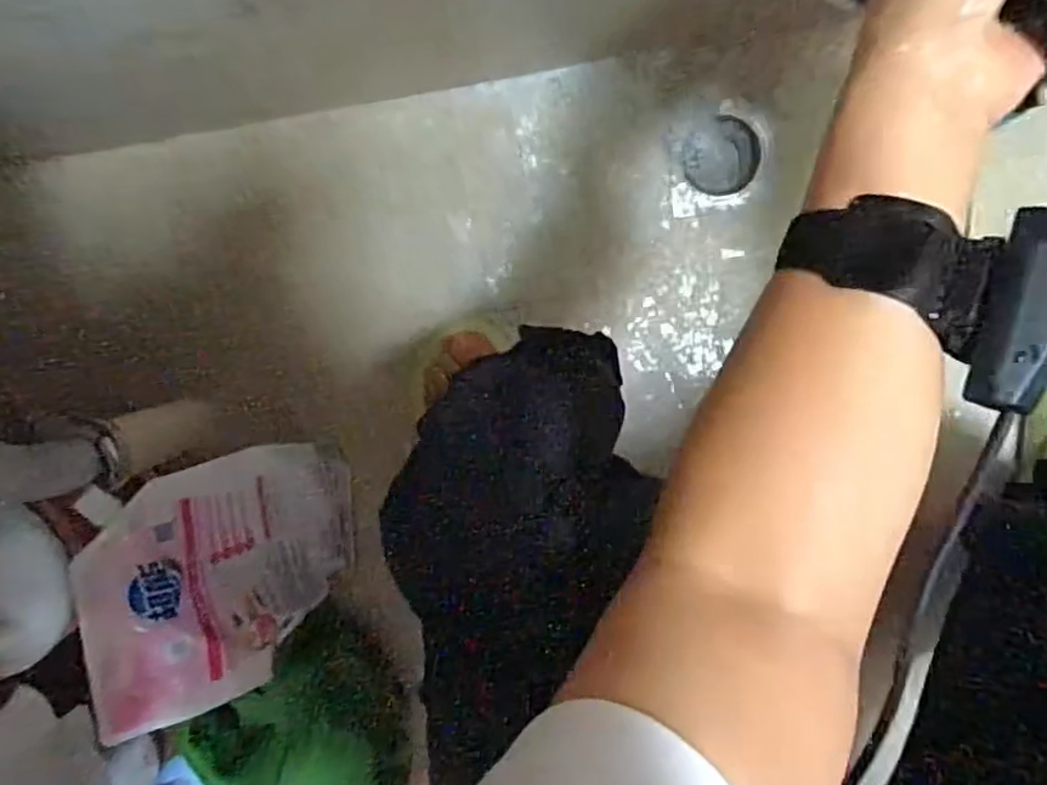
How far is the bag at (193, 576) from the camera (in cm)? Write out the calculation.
Endpoints: (340, 460), (105, 746)
Actual span ≈ 32.1 cm
Apparent span = √((340 − 105)² + (746 − 460)²) = 370 px
Focal length ≈ 720 px
Distance = focal length × actual span ÷ apparent span = 720 × 32.1 ÷ 370 = 62.5 cm
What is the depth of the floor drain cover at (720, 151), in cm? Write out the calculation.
Endpoints: (720, 114), (720, 197)
Actual span ≈ 7.7 cm
Apparent span = 197 − 114 = 83 px
Distance = focal length × actual span ÷ apparent span = 720 × 7.7 ÷ 83 = 66.8 cm
